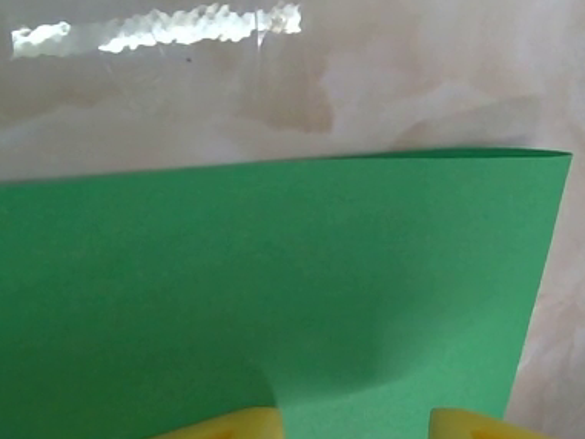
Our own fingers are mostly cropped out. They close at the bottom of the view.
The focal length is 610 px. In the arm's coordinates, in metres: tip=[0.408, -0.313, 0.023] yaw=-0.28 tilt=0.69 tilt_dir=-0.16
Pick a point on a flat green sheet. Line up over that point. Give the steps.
Flat green sheet: at (220, 286)
Spot straight below the gripper: (328, 414)
Error right in the image ≈ -0.017 m
Error up in the image ≈ 0.029 m
Image right, in the arm's axes = (cos(yaw), sin(yaw)) = (cos(-0.28), sin(-0.28)) = (0.961, -0.276)
Image up, in the arm's axes = (-sin(yaw), cos(yaw)) = (0.276, 0.961)
Move = error right · image right + error up · image up = -0.017 · (0.961, -0.276) + 0.029 · (0.276, 0.961) = (-0.008, 0.033) m
Goal = tip + move = (0.408, -0.313) + (-0.008, 0.033) = (0.400, -0.280) m
Distance to move = √((-0.008)² + 0.033²) = 0.034 m
Lined up to begin with (within 0.02 m)? 0.034 ≥ 0.02, so no
